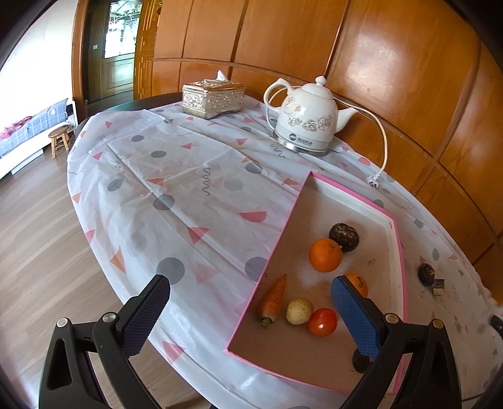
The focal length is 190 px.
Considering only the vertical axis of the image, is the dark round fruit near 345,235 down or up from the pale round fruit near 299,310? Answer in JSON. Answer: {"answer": "up"}
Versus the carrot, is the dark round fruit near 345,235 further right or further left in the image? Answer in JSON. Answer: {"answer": "right"}
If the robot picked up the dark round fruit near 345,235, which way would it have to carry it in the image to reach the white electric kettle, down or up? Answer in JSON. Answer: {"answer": "up"}
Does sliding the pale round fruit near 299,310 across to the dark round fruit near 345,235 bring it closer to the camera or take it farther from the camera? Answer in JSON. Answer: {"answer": "farther"}
